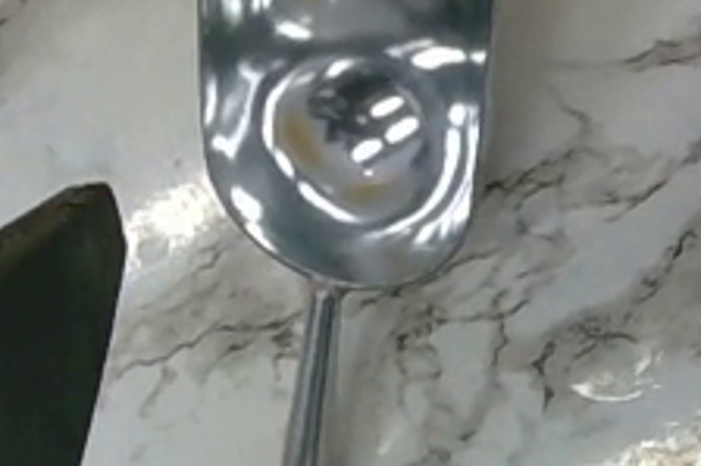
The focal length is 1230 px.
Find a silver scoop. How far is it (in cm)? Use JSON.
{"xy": [348, 1], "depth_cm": 23.1}
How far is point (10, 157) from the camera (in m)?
0.312
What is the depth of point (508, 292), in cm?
27.5
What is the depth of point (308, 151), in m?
0.256
